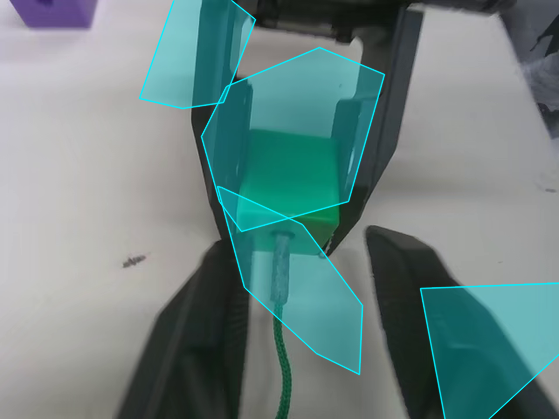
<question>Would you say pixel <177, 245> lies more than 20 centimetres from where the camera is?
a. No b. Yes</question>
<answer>a</answer>
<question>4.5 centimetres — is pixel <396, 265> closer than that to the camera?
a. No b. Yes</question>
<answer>a</answer>
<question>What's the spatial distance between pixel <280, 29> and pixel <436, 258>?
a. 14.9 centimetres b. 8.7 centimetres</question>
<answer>b</answer>
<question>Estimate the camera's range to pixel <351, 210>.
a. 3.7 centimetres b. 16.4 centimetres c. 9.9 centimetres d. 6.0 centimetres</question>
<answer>c</answer>
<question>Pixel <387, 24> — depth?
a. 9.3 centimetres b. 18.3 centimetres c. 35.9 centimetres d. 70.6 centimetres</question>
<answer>a</answer>
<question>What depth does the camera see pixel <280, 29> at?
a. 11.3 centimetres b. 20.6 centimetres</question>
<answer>a</answer>
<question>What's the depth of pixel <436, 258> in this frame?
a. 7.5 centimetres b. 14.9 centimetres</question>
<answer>a</answer>
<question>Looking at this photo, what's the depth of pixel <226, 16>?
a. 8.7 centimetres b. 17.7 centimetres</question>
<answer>a</answer>
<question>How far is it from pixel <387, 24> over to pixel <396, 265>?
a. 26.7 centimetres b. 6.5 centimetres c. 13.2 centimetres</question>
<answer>b</answer>
